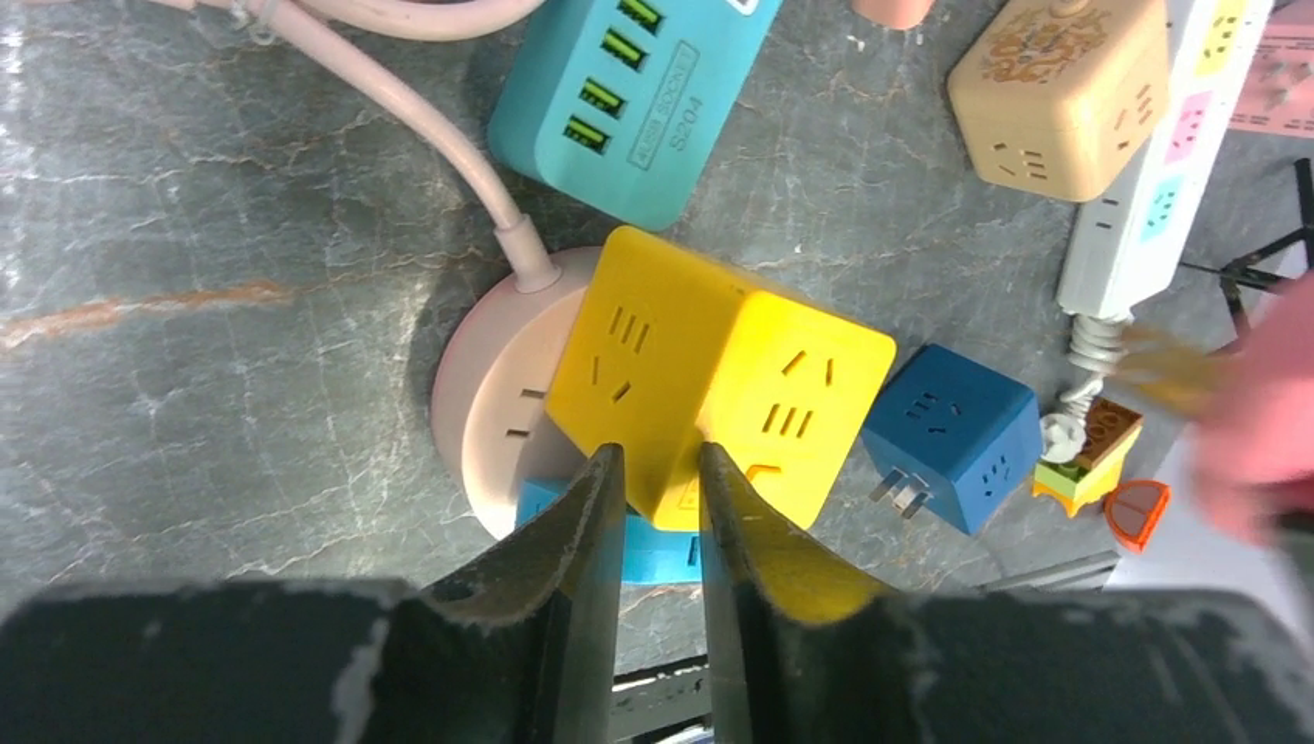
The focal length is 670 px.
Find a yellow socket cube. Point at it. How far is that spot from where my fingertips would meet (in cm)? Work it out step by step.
Where the fingertips would meet: pixel (658, 458), depth ~ 14.9 cm
Yellow socket cube: pixel (704, 357), depth ~ 14.3 cm
Forward = object depth - fingertip depth = 14.3 - 14.9 = -0.6 cm
Right of the fingertips ~ 1.0 cm
Down from the fingertips ~ -2.2 cm
Straight-line distance = sqrt(forward**2 + right**2 + down**2) = sqrt((-0.6)**2 + 1.0**2 + (-2.2)**2) = 2.5 cm
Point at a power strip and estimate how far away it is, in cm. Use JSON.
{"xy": [631, 68], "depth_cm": 16.3}
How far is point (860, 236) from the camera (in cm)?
28.0
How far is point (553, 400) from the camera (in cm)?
18.4
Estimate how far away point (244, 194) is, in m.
0.155
